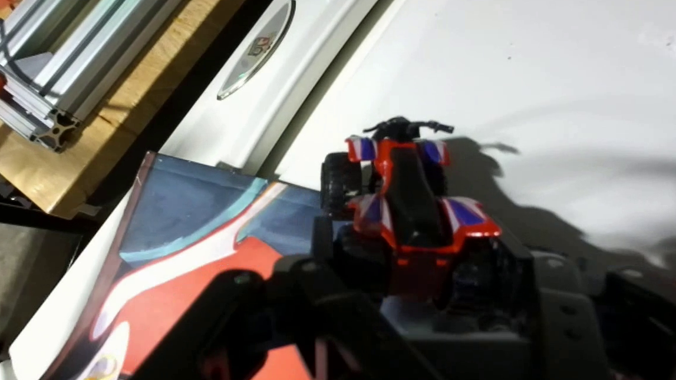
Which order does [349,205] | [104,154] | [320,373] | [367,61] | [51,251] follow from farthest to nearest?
[51,251] > [104,154] > [367,61] > [349,205] > [320,373]

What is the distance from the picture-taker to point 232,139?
0.27m

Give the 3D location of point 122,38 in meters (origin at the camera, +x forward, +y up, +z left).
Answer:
(0.397, 0.141, 0.200)

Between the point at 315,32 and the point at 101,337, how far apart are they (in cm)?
20.9

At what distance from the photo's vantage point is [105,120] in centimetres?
40.1

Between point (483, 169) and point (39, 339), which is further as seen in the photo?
point (39, 339)

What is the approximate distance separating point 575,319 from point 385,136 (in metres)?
0.10

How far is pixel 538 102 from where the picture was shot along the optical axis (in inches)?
8.57

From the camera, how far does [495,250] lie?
144mm

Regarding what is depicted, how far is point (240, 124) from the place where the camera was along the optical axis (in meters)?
0.28

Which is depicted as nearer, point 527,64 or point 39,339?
point 527,64

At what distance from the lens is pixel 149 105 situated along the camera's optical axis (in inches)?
16.22

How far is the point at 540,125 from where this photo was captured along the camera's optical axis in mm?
215

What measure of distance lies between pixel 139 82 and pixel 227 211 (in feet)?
0.85

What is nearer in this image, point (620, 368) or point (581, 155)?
point (620, 368)

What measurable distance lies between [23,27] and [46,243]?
1.10 meters

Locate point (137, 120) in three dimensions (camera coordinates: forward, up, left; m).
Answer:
(0.410, 0.067, 0.192)

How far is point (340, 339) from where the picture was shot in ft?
0.29

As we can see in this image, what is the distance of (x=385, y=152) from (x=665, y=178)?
13.7cm

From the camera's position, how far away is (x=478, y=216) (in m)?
0.14

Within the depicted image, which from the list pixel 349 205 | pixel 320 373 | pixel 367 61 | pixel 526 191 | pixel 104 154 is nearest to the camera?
pixel 320 373

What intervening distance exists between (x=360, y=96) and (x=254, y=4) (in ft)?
0.94

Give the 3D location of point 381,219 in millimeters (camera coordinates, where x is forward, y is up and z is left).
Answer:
(139, -9, -14)
